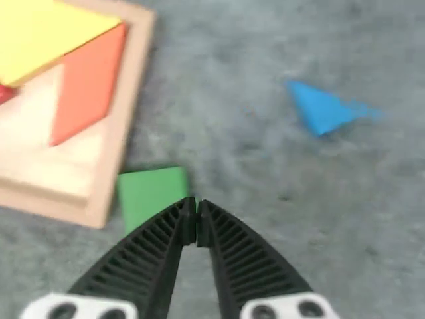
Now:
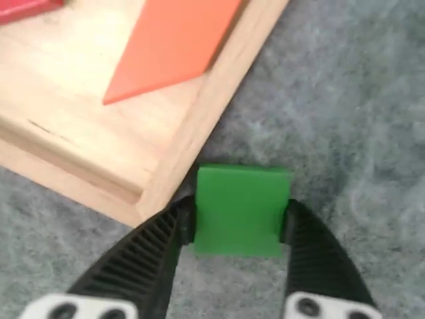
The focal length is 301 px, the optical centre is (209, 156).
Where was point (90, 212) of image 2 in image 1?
[58, 227]
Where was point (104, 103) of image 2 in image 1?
[49, 145]
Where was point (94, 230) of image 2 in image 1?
[64, 241]
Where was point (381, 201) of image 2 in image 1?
[261, 164]
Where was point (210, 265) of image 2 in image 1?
hidden
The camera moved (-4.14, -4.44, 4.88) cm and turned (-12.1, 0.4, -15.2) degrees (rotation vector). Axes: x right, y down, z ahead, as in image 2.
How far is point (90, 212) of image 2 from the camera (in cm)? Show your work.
Same point in image 1: (58, 227)
Lens distortion: small
With the camera's turn undone = (58, 227) rotated by (12.1, -0.4, 15.2) degrees = (52, 121)
Shift in y = 121 − 212 = -91 px
Pixels from centre = 121 − 156 = -35 px
Depth = (focal length × move down − pixels from centre × move ahead) ÷ shift = (301 × (-4.44) − (-35) × 4.88) ÷ (-91) = (-1336.44 − (-170.8)) ÷ (-91) = -1165.64 ÷ (-91) = 12.8 cm
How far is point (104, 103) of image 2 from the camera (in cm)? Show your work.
Same point in image 1: (49, 145)
Lens distortion: small
With the camera's turn undone = (49, 145) rotated by (12.1, -0.4, 15.2) degrees = (56, 36)
Shift in y = 36 − 103 = -67 px
Pixels from centre = 36 − 156 = -120 px
Depth = (focal length × move down − pixels from centre × move ahead) ÷ shift = (301 × (-4.44) − (-120) × 4.88) ÷ (-67) = (-1336.44 − (-585.6)) ÷ (-67) = -750.84 ÷ (-67) = 11.2 cm
